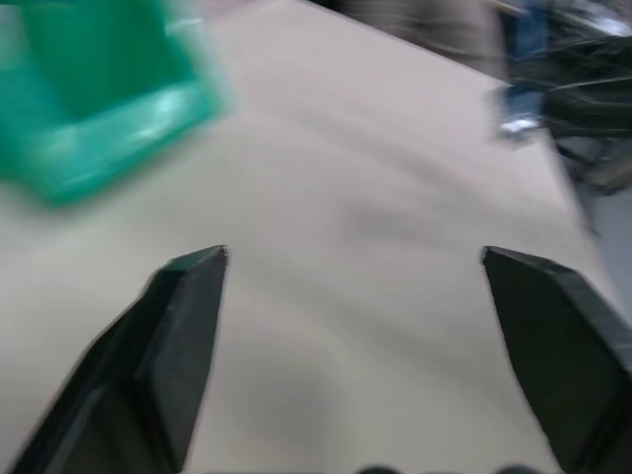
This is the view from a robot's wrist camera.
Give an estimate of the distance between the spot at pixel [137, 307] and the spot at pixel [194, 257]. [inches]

Around 0.9 in, point to point.

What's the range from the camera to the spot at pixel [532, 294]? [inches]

I'd estimate 3.2 in.

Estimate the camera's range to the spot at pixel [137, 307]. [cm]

6.9 cm.

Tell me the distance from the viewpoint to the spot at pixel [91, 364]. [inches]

Its depth is about 2.4 in.

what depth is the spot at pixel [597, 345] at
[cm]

I'd say 6.4 cm.

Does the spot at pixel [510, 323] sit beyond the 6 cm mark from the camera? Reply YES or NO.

YES

